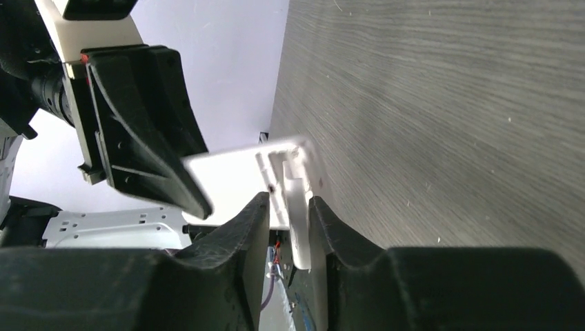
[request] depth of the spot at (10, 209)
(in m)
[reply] Close to 0.410 m.
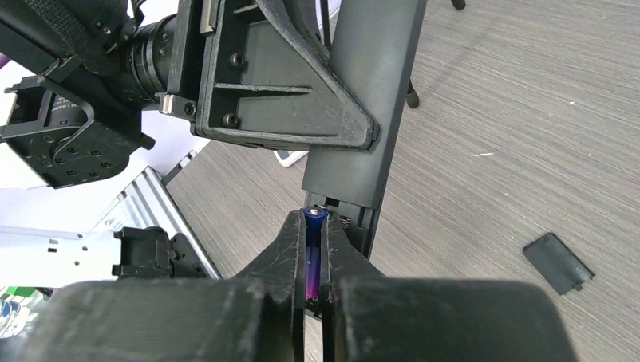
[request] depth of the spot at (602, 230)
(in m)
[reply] Close to 0.355 m.
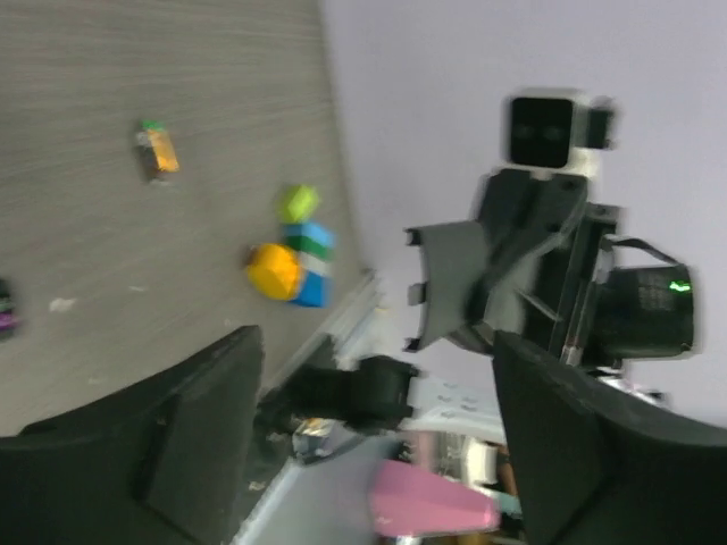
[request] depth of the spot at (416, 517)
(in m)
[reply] Close to 0.825 m.
